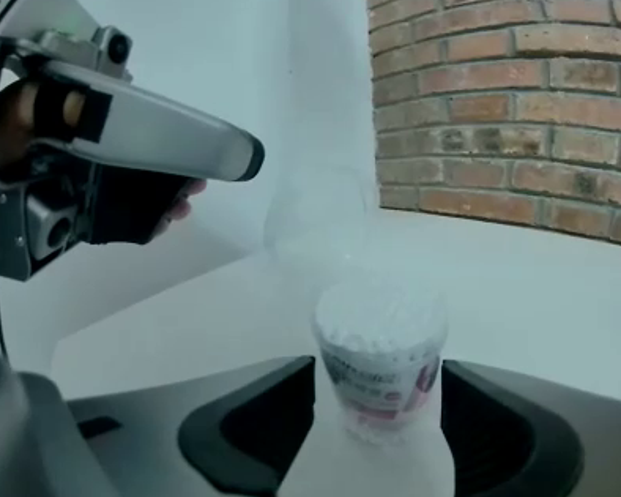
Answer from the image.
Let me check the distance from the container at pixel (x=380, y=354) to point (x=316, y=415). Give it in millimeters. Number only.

84

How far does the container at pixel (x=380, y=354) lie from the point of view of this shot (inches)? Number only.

2.7

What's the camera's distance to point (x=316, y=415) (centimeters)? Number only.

12.2

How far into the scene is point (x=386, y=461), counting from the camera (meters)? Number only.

0.088

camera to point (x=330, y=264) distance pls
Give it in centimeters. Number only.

30.7

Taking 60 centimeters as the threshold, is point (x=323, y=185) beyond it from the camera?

no

